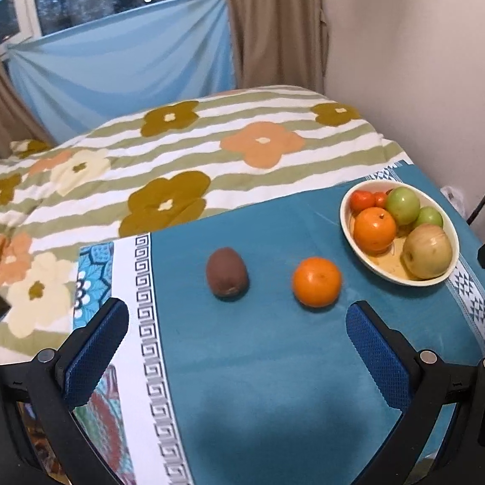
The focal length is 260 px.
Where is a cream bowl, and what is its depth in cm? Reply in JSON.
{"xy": [350, 239], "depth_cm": 30.8}
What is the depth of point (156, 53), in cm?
114.5
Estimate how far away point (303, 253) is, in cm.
34.1
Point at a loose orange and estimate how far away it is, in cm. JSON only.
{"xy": [317, 282], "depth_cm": 26.4}
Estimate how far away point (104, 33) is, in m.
0.948
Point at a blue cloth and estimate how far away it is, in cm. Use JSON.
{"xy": [274, 382], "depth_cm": 23.5}
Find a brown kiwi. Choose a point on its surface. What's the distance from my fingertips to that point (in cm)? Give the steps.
Where the fingertips would meet: at (238, 294), depth ≈ 13.1 cm
Brown kiwi: at (226, 277), depth ≈ 29.0 cm
Forward = object depth - fingertip depth = 29.0 - 13.1 = 15.9 cm
Right of the fingertips ≈ -1.3 cm
Down from the fingertips ≈ 2.3 cm
Total distance = sqrt(forward^2 + right^2 + down^2) = sqrt(15.9^2 + (-1.3)^2 + 2.3^2) = 16.1 cm
